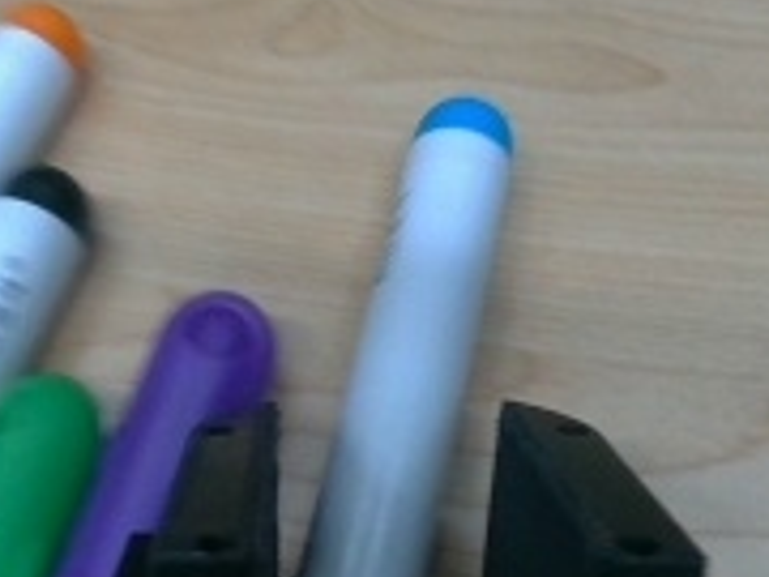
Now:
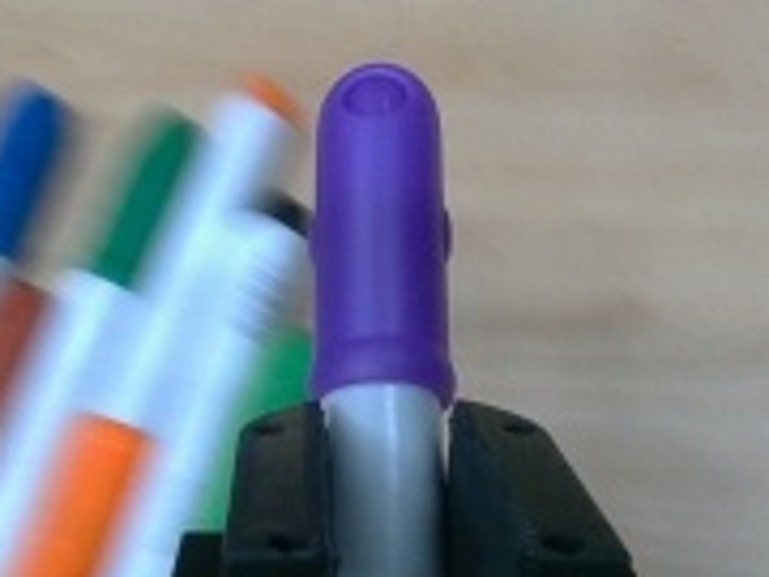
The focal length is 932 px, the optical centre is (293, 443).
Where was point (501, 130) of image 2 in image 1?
[371, 109]
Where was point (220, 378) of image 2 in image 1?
out of view
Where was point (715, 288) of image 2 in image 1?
[647, 351]
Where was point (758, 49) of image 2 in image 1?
[706, 37]
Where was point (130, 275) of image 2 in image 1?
out of view
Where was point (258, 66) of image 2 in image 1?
out of view
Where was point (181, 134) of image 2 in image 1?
out of view
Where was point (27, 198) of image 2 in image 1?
out of view
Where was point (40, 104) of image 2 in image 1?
out of view
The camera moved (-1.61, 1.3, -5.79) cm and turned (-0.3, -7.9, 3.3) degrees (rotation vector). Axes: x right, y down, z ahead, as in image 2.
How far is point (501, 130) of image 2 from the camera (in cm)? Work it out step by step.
Match in image 1: (371, 109)
Lens distortion: small
Corrected for the turn = (371, 109) rotated by (0.3, 7.9, -3.3) degrees = (483, 89)
Disparity in y = 89 - 130 = -41 px
Pixels from centre = 89 - 443 = -354 px
Depth = (focal length · move down - pixels from centre · move ahead) / disparity = (932 · 1.3 - (-354) · (-5.79)) / (-41) = (1211.6 - 2049.66) / (-41) = -838.06 / (-41) = 20.4 cm
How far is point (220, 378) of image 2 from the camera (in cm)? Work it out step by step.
Match in image 1: out of view, so can't triangulate
Depth by eye ≈ 17.9 cm
